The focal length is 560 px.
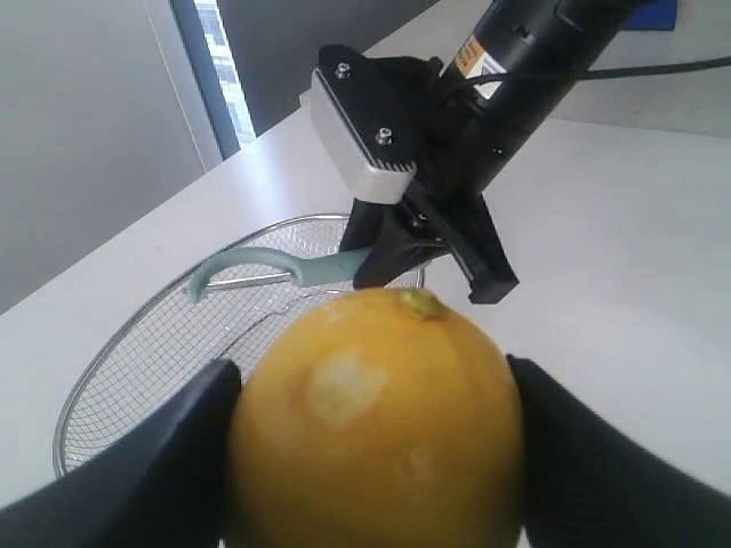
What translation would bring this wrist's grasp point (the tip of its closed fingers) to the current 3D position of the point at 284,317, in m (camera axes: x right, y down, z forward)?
(-0.071, 0.029, 0.374)

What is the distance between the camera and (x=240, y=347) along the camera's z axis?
1.549ft

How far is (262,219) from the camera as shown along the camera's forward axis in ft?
2.141

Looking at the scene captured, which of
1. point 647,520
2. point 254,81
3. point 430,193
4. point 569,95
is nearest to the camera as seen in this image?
point 647,520

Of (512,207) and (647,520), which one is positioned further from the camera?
(512,207)

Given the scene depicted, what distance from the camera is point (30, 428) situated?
1.543 ft

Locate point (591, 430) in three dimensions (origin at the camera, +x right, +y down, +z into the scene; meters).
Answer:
(0.035, 0.028, 0.088)

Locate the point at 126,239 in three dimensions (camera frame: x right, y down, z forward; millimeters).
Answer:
(-282, -11, 671)

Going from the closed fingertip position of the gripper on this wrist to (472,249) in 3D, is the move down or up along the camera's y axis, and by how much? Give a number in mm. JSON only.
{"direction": "up", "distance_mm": 32}

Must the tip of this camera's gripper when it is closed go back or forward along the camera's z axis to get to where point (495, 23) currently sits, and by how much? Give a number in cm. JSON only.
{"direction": "forward", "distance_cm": 12.1}

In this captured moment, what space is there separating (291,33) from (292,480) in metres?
1.245

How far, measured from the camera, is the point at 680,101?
0.714m

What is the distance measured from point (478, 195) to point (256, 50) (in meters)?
1.012

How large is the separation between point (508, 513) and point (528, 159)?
61.6 centimetres

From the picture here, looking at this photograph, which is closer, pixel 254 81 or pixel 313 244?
pixel 313 244

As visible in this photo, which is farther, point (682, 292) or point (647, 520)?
point (682, 292)

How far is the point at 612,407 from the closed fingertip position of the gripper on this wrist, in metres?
0.322

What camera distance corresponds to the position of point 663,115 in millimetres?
693

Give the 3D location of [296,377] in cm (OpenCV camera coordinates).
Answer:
(-1.1, 2.1, 9.2)

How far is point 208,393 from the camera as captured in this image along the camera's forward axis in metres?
0.100

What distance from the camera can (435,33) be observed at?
3.503 feet

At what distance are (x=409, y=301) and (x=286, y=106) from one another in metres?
1.236

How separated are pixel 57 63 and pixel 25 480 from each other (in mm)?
709

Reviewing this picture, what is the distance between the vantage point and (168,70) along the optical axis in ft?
3.504

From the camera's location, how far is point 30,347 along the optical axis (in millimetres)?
549

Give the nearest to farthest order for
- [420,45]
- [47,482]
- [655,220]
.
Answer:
1. [47,482]
2. [655,220]
3. [420,45]

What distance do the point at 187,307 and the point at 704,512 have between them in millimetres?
438
